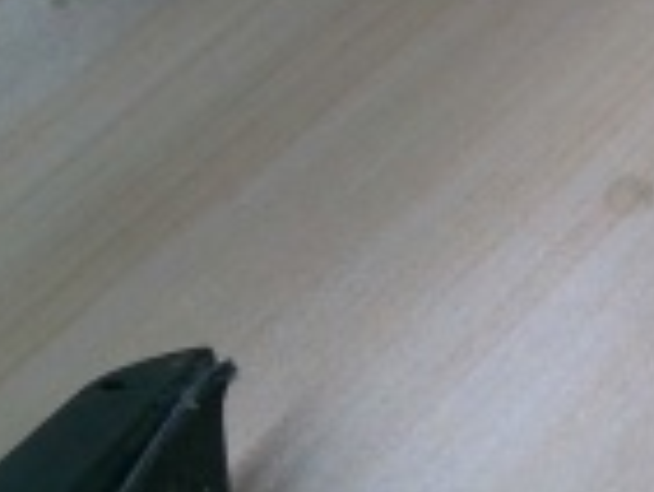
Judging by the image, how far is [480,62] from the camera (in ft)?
0.456

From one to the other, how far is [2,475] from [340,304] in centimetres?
5.3

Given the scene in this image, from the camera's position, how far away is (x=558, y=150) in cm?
12.9

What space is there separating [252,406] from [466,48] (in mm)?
59

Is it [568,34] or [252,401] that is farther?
[568,34]

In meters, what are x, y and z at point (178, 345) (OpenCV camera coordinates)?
(-0.016, 0.012, 0.119)

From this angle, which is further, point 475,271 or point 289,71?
point 289,71

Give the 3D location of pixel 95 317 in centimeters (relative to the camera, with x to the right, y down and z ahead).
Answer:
(-2.6, 0.9, 12.5)

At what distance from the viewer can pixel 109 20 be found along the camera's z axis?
152mm

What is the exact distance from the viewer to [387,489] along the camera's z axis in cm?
10.7

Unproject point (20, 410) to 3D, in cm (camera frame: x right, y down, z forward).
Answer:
(-3.4, 1.9, 11.9)

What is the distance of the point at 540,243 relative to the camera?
0.121 meters

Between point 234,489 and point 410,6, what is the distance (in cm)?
7.4

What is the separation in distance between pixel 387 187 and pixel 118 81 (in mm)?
41

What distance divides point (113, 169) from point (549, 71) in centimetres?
5.8

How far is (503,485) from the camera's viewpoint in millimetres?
105

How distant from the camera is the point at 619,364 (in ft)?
0.363

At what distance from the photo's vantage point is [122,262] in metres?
0.129

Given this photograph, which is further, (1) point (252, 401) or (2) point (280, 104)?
(2) point (280, 104)

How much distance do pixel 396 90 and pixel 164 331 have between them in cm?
4.5

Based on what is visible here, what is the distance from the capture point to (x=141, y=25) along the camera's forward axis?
0.494 feet
